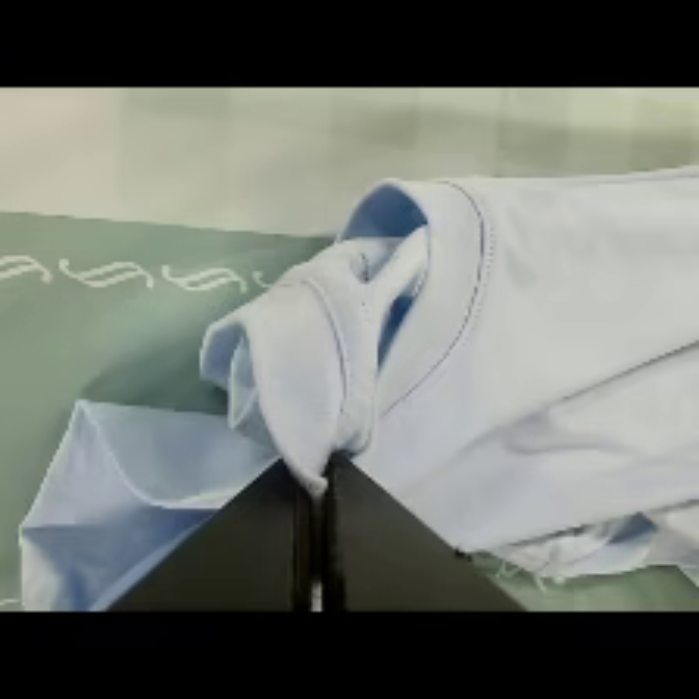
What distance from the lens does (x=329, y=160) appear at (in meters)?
0.290

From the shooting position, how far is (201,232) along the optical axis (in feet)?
0.894

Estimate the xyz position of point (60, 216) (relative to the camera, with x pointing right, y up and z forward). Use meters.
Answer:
(-0.089, 0.049, 0.253)

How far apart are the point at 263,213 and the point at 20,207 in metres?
0.085

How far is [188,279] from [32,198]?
58mm

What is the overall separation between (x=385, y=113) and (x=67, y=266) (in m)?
0.137

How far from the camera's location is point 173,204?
268mm

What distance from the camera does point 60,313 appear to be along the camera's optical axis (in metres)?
0.254

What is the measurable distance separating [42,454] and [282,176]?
5.21 inches

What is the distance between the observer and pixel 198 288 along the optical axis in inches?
10.72

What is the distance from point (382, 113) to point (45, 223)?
0.136 meters

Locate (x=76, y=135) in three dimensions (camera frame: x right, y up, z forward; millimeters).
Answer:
(-84, 76, 252)

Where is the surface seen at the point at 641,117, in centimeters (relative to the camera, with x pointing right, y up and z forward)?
(14.8, 11.4, 35.1)

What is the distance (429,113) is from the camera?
0.306 meters

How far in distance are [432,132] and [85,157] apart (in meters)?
0.138

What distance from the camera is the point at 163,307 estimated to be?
26.7 cm

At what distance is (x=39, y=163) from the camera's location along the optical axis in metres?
0.248

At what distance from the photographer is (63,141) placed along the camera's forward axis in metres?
0.250
